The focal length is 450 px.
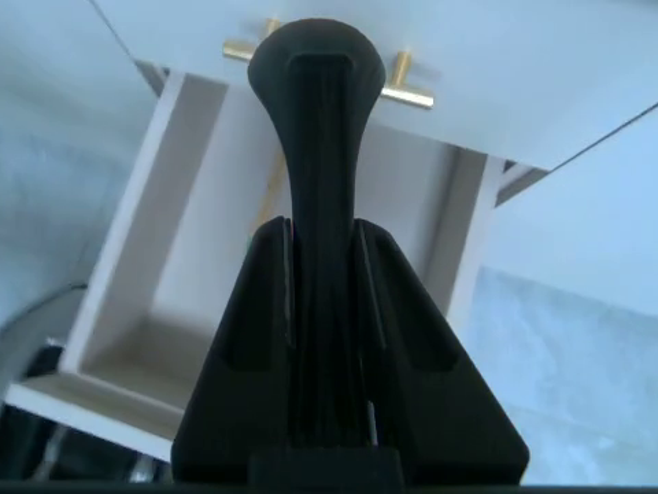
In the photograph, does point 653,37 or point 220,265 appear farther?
point 220,265

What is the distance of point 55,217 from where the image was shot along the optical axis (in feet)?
2.94

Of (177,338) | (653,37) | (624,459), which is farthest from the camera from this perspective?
(624,459)

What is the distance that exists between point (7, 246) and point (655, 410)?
52.48 inches

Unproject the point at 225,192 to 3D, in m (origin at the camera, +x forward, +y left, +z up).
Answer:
(0.541, 0.128, 0.067)

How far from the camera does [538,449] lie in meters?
0.88

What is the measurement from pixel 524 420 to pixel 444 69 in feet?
2.67

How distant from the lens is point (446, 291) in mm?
423

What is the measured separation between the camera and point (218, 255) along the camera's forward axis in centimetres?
53.5

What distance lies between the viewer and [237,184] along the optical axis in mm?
542

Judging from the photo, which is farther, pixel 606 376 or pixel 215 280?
pixel 606 376

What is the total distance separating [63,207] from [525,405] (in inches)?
39.48

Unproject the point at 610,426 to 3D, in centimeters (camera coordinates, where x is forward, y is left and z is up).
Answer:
(87.7, -52.2, -33.4)

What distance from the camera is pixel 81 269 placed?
89.6 cm

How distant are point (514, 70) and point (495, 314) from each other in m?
0.71

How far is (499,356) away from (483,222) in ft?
1.77

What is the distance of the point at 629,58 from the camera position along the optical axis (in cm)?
20.9

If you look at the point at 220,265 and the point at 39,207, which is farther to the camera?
the point at 39,207

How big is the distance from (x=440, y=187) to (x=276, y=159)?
20.0 centimetres

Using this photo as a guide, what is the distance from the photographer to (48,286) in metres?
0.90

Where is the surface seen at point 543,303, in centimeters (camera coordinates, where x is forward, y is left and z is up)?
(88.6, -40.5, -10.8)

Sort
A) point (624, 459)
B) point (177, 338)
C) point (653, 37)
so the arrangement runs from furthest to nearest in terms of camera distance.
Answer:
point (624, 459)
point (177, 338)
point (653, 37)

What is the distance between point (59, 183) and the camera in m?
0.89
